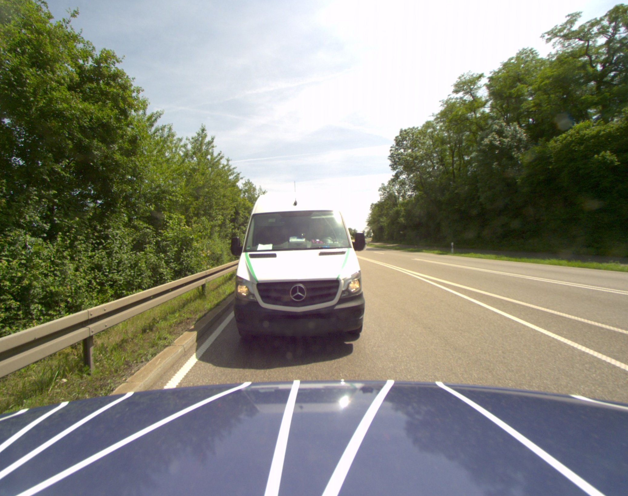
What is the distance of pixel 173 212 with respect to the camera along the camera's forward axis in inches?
420

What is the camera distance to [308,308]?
3.71m

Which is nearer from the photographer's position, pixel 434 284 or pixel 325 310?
pixel 325 310

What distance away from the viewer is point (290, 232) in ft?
18.6

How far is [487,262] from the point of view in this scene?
1865cm

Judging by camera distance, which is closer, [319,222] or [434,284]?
[319,222]

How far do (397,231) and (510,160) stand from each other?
3959 centimetres

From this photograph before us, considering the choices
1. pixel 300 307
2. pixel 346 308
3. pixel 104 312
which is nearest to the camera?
pixel 300 307

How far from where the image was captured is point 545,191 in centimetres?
2226

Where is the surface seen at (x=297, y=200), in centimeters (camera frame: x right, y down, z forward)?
(-36, -96, 555)

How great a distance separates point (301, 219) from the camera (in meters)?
5.06

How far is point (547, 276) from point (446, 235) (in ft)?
99.2

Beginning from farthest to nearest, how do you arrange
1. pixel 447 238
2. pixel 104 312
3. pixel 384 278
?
pixel 447 238 > pixel 384 278 > pixel 104 312

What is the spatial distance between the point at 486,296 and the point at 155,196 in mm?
11990

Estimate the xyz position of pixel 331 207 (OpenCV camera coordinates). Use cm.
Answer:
(32, -79, 546)

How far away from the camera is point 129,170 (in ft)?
20.3

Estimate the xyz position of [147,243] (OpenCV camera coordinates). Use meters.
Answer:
(-5.79, -0.17, 9.25)

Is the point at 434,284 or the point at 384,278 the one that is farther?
the point at 384,278

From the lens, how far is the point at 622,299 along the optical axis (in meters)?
7.76

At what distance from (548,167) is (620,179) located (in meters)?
3.76

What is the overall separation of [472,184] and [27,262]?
131ft

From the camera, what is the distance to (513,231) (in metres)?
28.7

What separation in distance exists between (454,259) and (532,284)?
12167 mm
